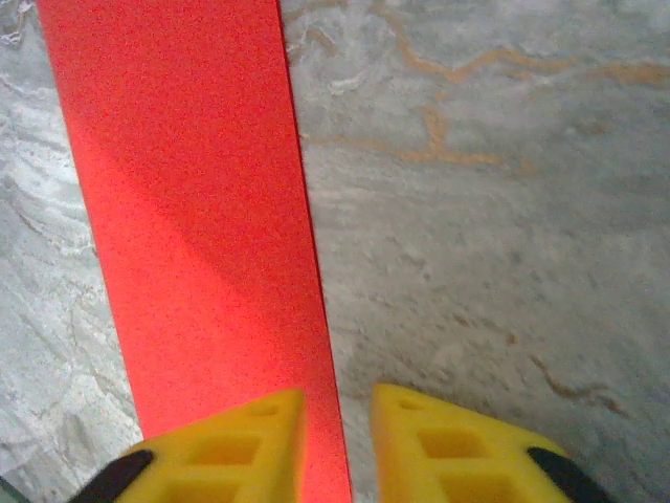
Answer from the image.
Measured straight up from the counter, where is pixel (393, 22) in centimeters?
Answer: 0.0
